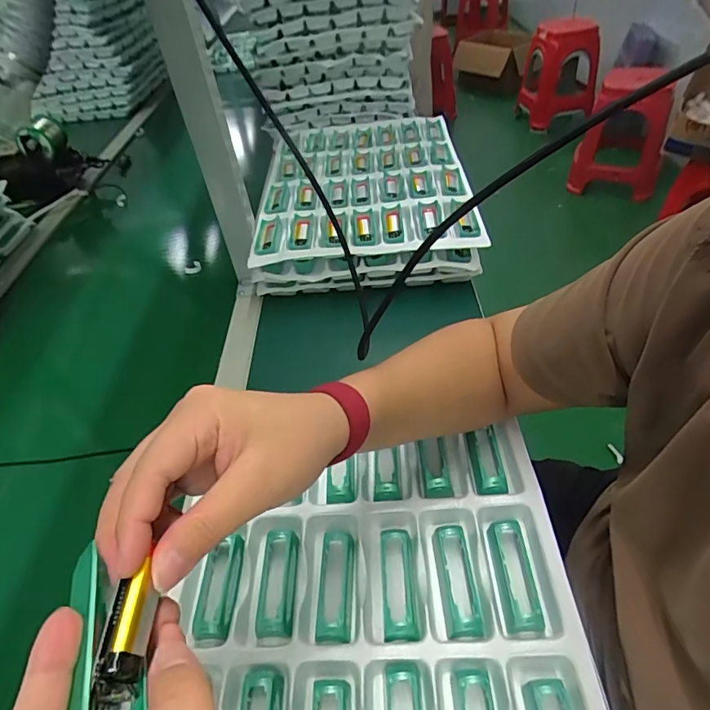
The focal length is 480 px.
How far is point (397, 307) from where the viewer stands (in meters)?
0.675

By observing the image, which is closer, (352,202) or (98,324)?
(352,202)

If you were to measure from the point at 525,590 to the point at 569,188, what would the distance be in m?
2.632

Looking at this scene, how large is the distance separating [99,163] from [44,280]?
1.043ft

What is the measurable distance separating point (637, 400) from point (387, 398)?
0.522ft

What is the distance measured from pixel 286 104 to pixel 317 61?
0.106m

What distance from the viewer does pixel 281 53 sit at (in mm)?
950

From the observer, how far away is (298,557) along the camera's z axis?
0.398 meters

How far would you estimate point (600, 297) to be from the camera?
0.329 m

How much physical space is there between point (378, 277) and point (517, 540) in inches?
14.98

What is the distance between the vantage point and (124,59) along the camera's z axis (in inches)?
55.04

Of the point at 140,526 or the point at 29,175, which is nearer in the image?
the point at 140,526

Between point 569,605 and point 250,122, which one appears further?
point 250,122

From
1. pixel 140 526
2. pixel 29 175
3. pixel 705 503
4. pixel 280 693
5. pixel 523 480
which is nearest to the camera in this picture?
pixel 140 526

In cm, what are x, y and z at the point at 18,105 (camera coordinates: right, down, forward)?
(-72.6, -53.7, 102.4)

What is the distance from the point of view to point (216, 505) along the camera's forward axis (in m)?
0.229

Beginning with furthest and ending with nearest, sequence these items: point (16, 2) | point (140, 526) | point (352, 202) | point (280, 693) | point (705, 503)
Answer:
point (16, 2) → point (352, 202) → point (280, 693) → point (705, 503) → point (140, 526)

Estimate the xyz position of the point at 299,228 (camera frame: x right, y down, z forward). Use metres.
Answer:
(-0.079, -0.181, 0.681)

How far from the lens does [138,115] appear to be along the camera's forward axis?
1471 mm

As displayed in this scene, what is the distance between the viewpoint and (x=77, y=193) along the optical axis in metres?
1.019

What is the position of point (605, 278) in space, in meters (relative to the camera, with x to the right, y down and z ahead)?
(0.174, -0.053, 0.329)

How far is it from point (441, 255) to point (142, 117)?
1.296 m

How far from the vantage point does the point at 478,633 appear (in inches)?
13.67
